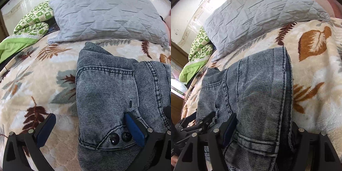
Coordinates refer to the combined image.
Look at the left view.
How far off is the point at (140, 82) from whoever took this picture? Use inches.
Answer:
4.2
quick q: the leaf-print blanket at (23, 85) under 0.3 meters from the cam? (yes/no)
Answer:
yes
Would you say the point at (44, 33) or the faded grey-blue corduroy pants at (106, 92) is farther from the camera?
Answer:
point at (44, 33)
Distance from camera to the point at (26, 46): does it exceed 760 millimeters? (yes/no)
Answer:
no
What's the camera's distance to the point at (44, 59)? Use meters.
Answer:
0.241
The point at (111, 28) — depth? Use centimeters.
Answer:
24.5
